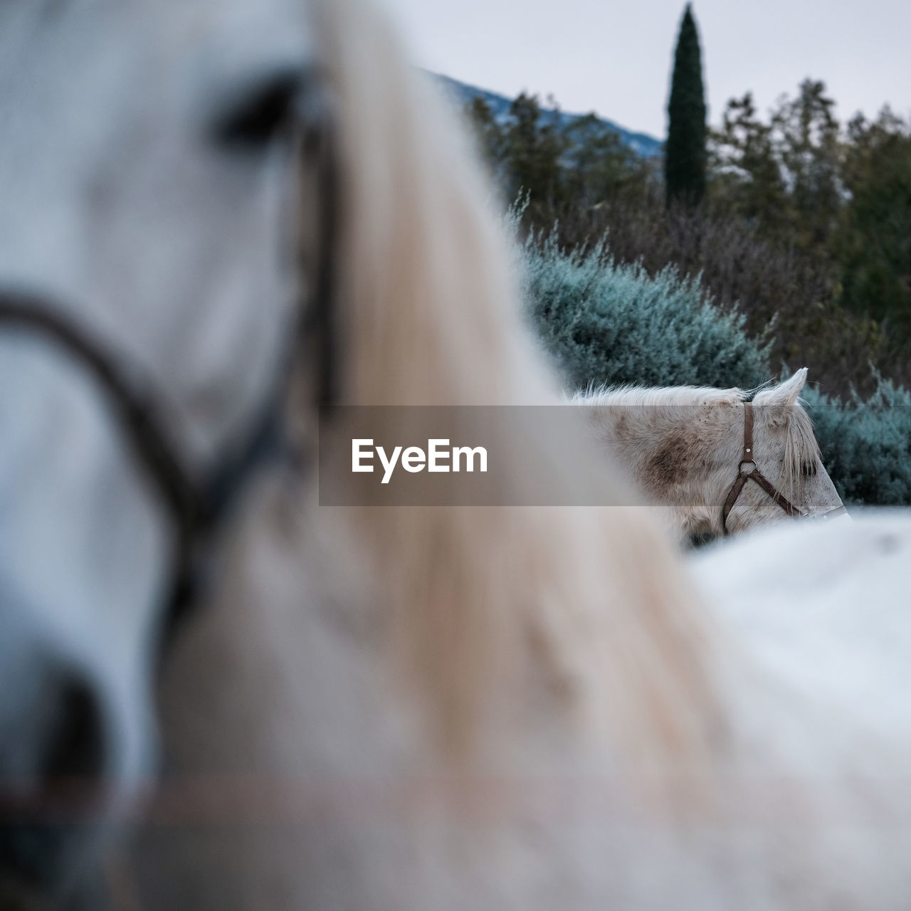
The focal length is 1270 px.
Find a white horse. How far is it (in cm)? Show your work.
Location: (715, 455)
Opposite edges: (570, 400), (833, 485)
Span in the image = √((833 − 570)² + (485 − 400)²) = 276 px
Real span ≈ 91.9 cm
Depth = focal length × real span / span in the image = 1270 × 91.9 / 276 = 422.9 cm
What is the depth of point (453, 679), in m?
1.990
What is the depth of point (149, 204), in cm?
190.7
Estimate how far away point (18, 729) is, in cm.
187.0
